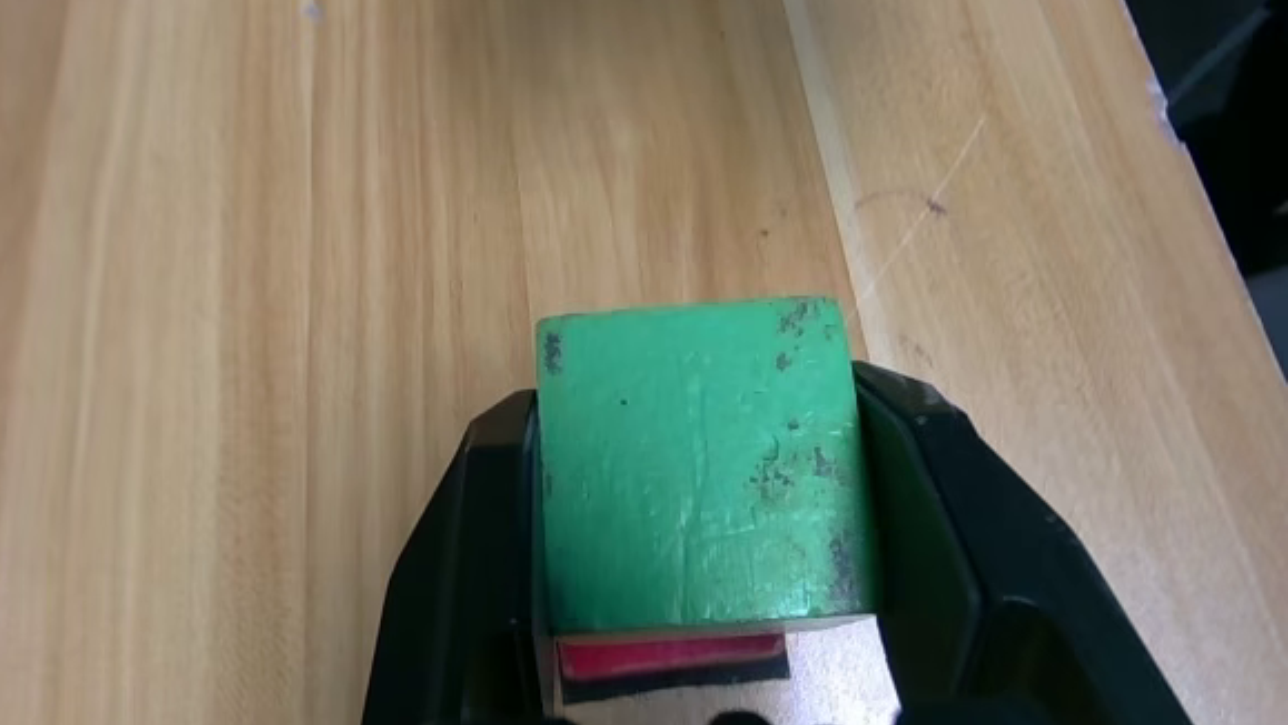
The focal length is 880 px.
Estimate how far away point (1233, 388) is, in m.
0.201
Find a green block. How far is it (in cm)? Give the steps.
Pixel: (706, 503)
Edges: (692, 307), (716, 627)
Apparent size = sqrt((716 - 692)^2 + (627 - 307)^2) = 321 px
Actual size: about 4.0 cm
Distance from the camera = focal length * actual size / apparent size = 880 * 4.0 / 321 = 11.0 cm
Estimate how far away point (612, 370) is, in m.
0.115
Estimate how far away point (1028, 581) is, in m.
0.082
